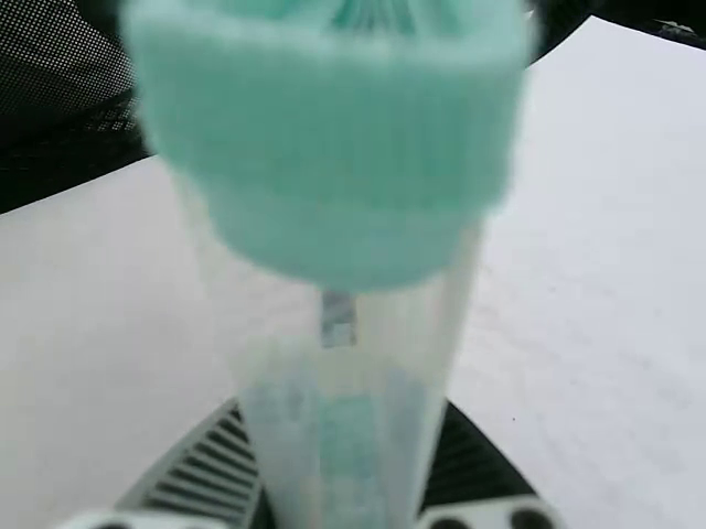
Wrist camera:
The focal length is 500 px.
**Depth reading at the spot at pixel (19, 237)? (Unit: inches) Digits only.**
14.1

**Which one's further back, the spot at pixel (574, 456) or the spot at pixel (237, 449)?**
spot at pixel (574, 456)

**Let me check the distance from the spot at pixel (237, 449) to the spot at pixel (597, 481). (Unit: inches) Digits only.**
7.4

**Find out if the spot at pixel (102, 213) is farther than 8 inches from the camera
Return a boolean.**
True

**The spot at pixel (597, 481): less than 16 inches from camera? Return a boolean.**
True

